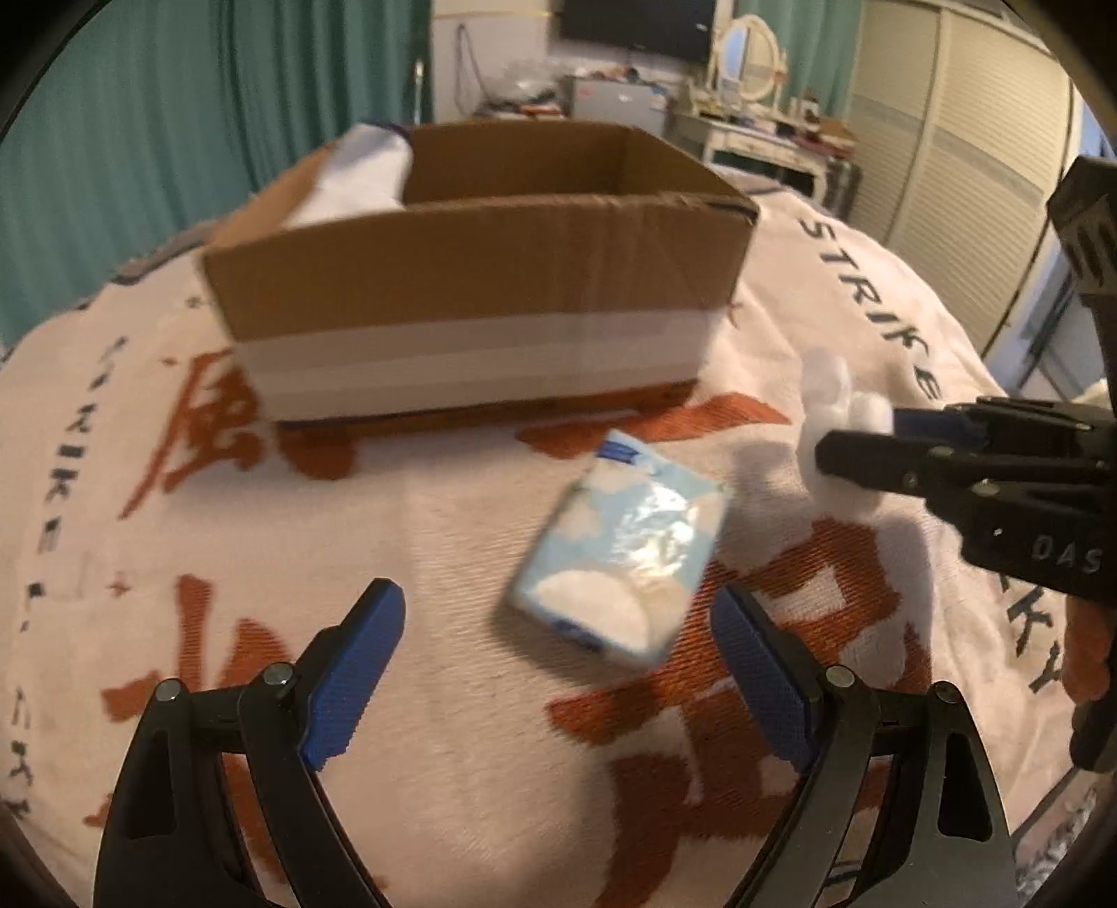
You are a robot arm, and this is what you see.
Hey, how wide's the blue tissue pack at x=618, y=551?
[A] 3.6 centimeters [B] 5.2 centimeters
[B]
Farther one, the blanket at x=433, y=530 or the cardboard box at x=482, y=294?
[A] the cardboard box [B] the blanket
[B]
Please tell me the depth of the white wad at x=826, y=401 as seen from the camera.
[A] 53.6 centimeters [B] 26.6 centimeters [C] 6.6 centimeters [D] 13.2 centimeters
[D]
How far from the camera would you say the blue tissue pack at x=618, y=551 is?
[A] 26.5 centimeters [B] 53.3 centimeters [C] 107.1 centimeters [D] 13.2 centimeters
[D]
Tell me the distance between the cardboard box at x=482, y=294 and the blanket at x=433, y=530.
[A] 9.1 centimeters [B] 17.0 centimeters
[A]
